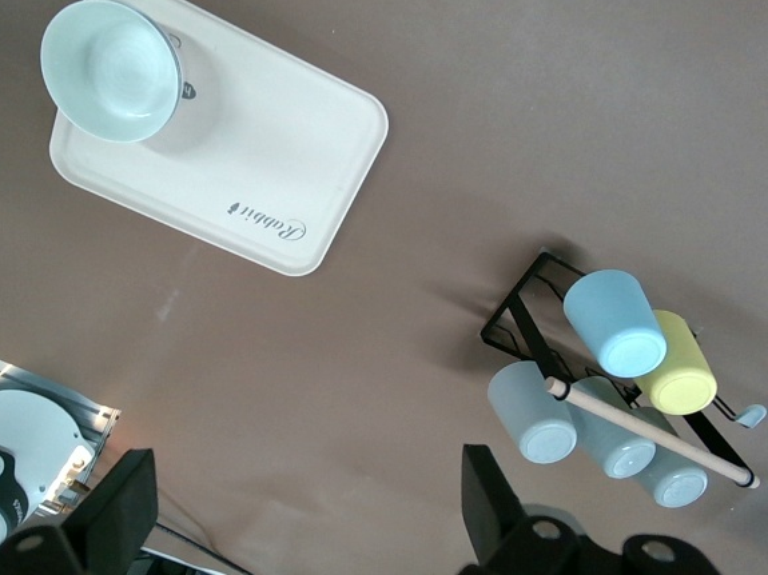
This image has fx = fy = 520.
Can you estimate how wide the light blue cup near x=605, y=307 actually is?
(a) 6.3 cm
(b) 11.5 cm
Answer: (a)
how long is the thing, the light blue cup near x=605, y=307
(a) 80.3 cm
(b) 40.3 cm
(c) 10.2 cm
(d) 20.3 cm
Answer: (c)
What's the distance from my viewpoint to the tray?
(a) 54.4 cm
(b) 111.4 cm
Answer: (a)
